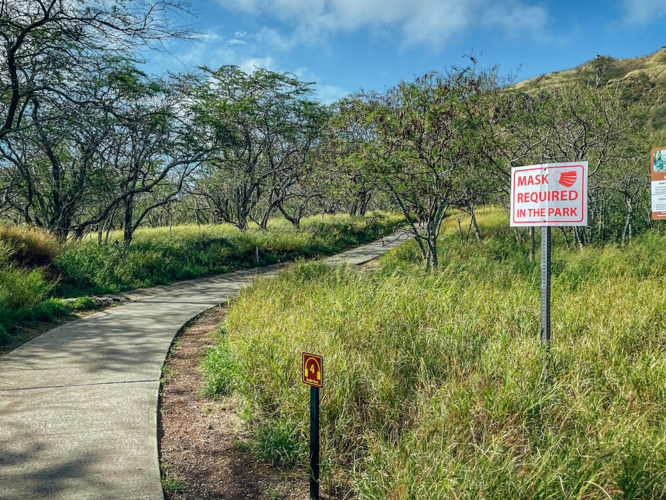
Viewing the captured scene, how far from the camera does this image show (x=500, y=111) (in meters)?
10.4

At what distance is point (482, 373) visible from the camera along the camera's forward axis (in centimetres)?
393

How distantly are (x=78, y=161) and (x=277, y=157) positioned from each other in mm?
9823

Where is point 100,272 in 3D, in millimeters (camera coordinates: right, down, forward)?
(-5248, 500, 10636)

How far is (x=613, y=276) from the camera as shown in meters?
8.18

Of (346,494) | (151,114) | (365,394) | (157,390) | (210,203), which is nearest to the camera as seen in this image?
(346,494)

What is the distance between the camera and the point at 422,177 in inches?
380

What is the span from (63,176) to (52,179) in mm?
706

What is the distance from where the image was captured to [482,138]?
32.2 ft

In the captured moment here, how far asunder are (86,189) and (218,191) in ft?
41.0

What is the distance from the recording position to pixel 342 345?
457 cm

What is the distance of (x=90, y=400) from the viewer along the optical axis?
14.3ft

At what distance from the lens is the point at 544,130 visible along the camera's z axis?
1138cm

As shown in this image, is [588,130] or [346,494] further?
[588,130]

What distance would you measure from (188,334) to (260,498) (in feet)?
14.2

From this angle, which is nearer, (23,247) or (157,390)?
(157,390)

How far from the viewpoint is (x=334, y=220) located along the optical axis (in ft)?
87.6

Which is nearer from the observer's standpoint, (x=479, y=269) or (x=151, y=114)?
(x=479, y=269)

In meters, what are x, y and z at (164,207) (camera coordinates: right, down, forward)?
(-10.02, -2.58, 27.82)

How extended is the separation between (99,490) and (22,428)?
1284 mm

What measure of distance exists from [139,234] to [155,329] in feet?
53.2

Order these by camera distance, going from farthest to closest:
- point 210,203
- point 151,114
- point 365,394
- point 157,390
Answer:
point 210,203, point 151,114, point 157,390, point 365,394

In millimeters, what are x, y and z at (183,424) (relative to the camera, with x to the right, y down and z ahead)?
(-1284, 1493, 4105)
